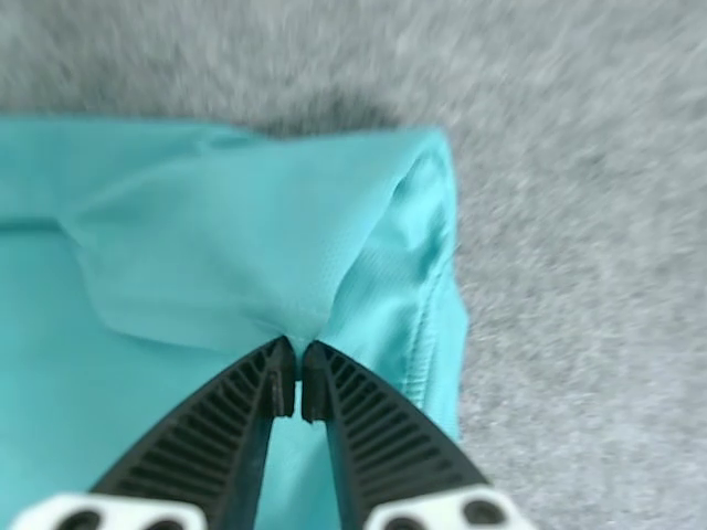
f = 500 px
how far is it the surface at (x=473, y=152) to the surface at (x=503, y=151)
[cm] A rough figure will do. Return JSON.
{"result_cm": 1}

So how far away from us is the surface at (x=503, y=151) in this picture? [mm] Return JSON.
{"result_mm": 197}

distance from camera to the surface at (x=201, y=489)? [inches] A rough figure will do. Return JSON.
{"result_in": 3}

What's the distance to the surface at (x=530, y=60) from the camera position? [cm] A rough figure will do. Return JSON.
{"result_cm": 20}

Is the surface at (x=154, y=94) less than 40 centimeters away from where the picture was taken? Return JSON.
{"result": true}

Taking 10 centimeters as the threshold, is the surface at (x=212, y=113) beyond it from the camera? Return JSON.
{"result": true}

